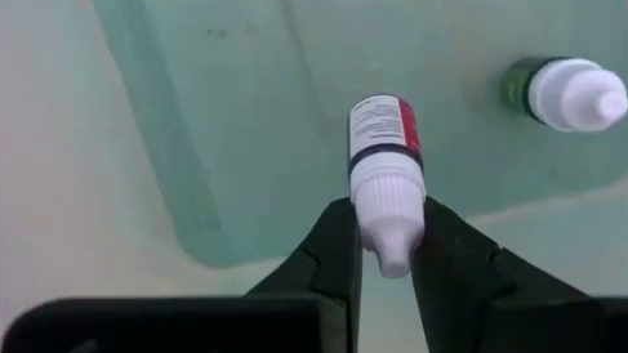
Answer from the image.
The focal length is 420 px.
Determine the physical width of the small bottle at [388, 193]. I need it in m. Looks like 0.016 m.
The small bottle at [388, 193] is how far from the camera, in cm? Looks like 8.8 cm.
